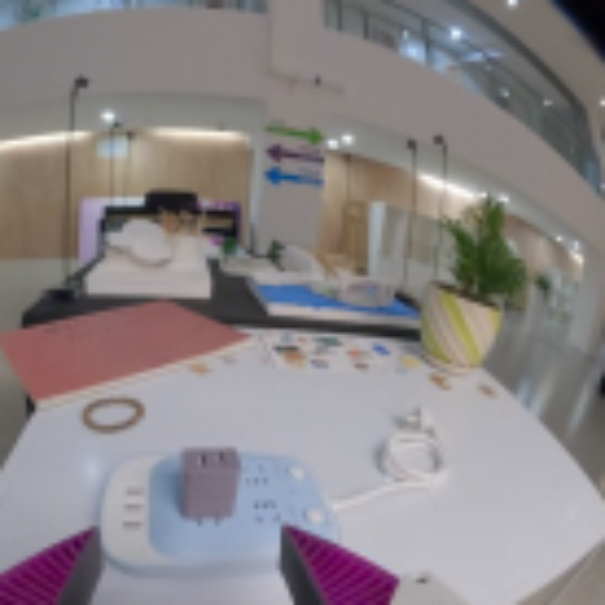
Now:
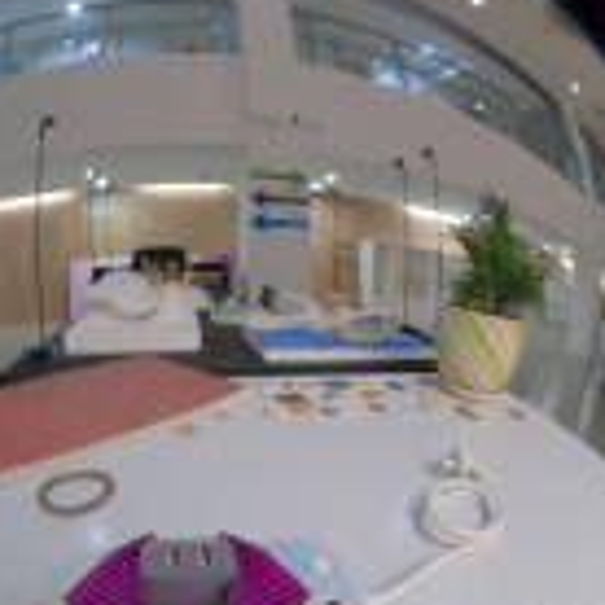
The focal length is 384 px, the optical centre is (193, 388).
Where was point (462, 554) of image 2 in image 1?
[411, 487]
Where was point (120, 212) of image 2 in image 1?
[134, 154]
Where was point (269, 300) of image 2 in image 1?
[277, 255]
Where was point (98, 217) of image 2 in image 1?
[111, 157]
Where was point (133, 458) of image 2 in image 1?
[157, 389]
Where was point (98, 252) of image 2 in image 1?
[110, 191]
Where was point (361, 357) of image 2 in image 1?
[354, 319]
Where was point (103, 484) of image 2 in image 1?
[134, 408]
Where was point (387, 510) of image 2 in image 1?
[355, 446]
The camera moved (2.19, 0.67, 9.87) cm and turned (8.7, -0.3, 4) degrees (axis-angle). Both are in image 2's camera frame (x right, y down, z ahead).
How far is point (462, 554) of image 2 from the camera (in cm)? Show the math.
Same point in image 1: (411, 487)
Lens distortion: too large to triangulate
Depth ≈ 22.4 cm
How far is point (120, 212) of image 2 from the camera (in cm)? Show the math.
Same point in image 1: (134, 154)
Lens distortion: too large to triangulate
Depth ≈ 503.6 cm
